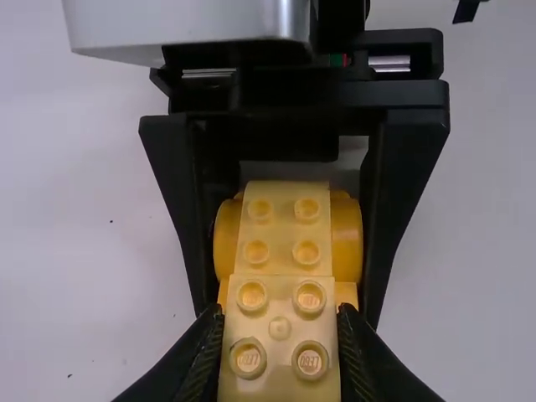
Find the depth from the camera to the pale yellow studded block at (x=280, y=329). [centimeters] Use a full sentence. The pale yellow studded block at (x=280, y=329) sits about 8.7 cm away.
